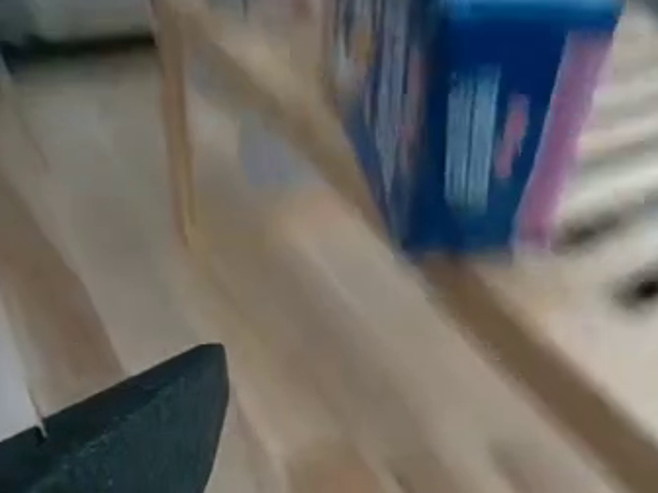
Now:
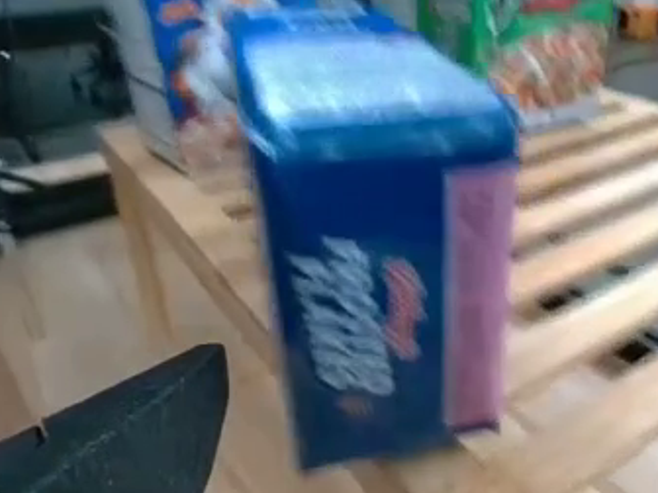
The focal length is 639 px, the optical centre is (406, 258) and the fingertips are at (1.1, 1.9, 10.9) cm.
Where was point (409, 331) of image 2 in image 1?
[510, 157]
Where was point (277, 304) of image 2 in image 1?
[424, 118]
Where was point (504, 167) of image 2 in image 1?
[608, 38]
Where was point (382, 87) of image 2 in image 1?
out of view
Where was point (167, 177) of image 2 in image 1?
[227, 28]
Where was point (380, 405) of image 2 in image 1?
[474, 207]
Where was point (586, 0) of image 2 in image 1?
out of view
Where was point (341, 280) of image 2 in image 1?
[477, 106]
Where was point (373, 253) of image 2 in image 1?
[503, 89]
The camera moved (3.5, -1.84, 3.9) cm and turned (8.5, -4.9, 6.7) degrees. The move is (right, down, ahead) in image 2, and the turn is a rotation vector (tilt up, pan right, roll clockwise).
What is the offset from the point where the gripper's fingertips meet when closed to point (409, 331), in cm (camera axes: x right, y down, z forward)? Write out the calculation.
Same point in image 1: (510, 157)
Lens distortion: small
Corrected for the turn = (510, 157) rotated by (-8.5, 4.9, -6.7) degrees = (558, 237)
Shift in x = 558 - 409 = 149 px
Pixels from centre = 558 - 406 = 152 px
Depth = (focal length * move right - pixels from centre * move ahead) / shift = (639 * 3.5 - 152 * 3.9) / 149 = (2236.5 - 592.8) / 149 = 1643.7 / 149 = 11.0 cm
Right of the camera = (x - centre x) * depth / focal length = (409 - 406) * 11.0 / 639 = 0.1 cm
Down from the camera = (y - centre y) * depth / focal length = (331 - 258) * 11.0 / 639 = 1.3 cm
Offset = (right, down, depth) - fingertips = (0.1, 1.3, 11.0) - (1.1, 1.9, 10.9) = (-1.0, -0.6, 0.1) cm
Between the fingers? yes
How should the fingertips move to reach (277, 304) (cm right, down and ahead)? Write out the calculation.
Same point in image 1: (424, 118)
Lens distortion: small
Corrected for the turn = (424, 118) rotated by (-8.5, 4.9, -6.7) degrees = (467, 210)
Shift in x = 467 - 277 = 190 px
Pixels from centre = 467 - 406 = 61 px
Depth = (focal length * move right - pixels from centre * move ahead) / shift = (639 * 3.5 - 61 * 3.9) / 190 = (2236.5 - 237.9) / 190 = 1998.6 / 190 = 10.5 cm
Right of the camera = (x - centre x) * depth / focal length = (277 - 406) * 10.5 / 639 = -2.1 cm
Down from the camera = (y - centre y) * depth / focal length = (304 - 258) * 10.5 / 639 = 0.8 cm
Offset = (right, down, depth) - fingertips = (-2.1, 0.8, 10.5) - (1.1, 1.9, 10.9) = (-3.2, -1.1, -0.4) cm
Between the fingers? maybe
